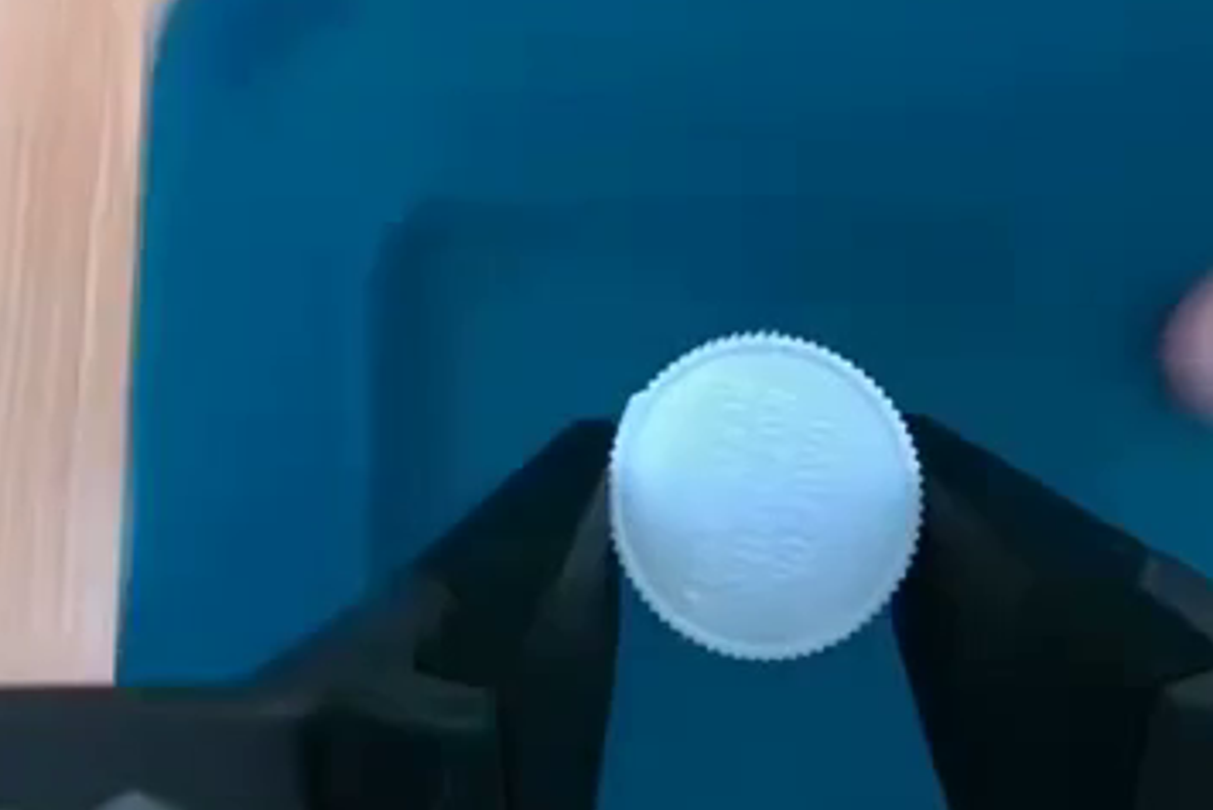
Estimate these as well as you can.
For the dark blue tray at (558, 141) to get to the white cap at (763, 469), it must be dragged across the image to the right.
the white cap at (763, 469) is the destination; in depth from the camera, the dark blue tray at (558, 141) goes closer
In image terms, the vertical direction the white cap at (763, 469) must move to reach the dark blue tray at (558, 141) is up.
